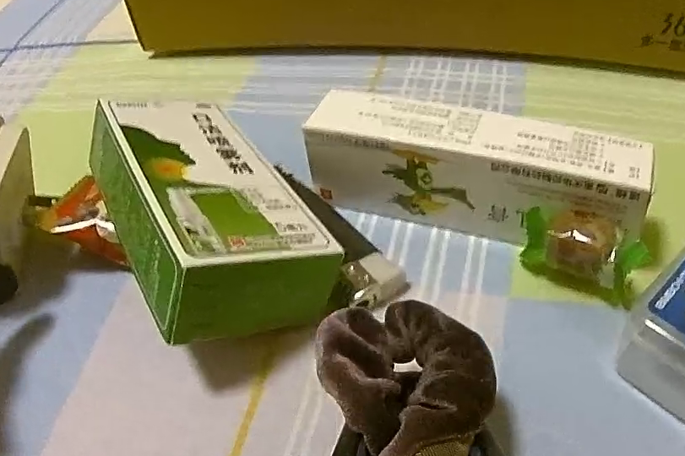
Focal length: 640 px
[request] Suppose a hand passes sideways just in front of the lens, blocking the green-wrapped candy seen at 583,243 later than the brown scrunchie. From which side, right or left, did it enter?
[reply] left
[request] Which half of a non-mirrored copy of this photo contains the part of the white box seen at 477,171, left or right?
[reply] right
[request] First claim: the brown scrunchie is not nearer the camera than the green-wrapped candy seen at 583,243. Second claim: the green-wrapped candy seen at 583,243 is not nearer the camera than the brown scrunchie. Which is mistaken, the first claim or the second claim?
[reply] the first claim
[request] Which way should the camera pan to push the white box seen at 477,171 further from the centre of the view, left or right?
[reply] left
[request] If a horizontal line sweeps up the photo from its bottom edge, which would it touch first, the green-wrapped candy seen at 583,243 or the brown scrunchie?
[reply] the brown scrunchie
[request] Suppose each object is pasted where the other one was. Is the green-wrapped candy seen at 583,243 now to the right or left of the brown scrunchie?
[reply] left
